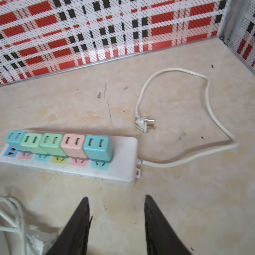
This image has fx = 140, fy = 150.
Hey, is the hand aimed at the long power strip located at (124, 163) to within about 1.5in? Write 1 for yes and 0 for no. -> 0
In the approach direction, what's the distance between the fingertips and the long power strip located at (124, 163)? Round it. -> 13cm from the fingertips.
